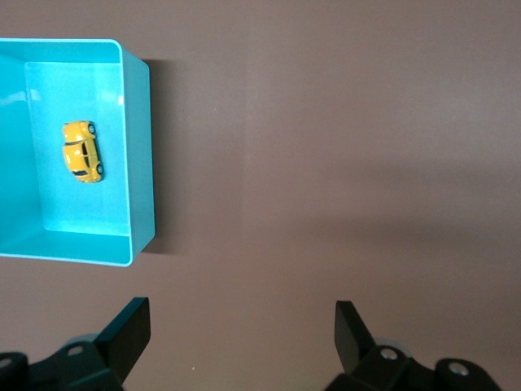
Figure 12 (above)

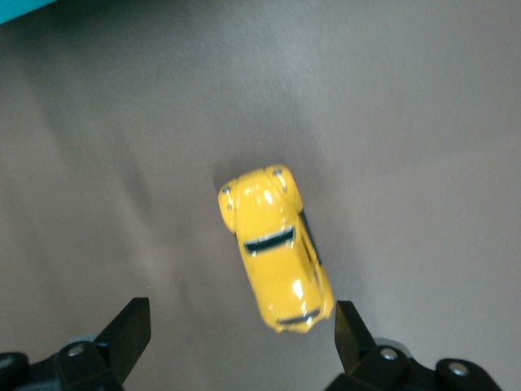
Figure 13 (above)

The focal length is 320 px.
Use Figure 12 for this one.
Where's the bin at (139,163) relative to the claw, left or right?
Left, judging by the image.
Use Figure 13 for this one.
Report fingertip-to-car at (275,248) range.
That's about 1.6 inches.
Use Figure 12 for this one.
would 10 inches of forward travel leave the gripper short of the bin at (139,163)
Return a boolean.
true
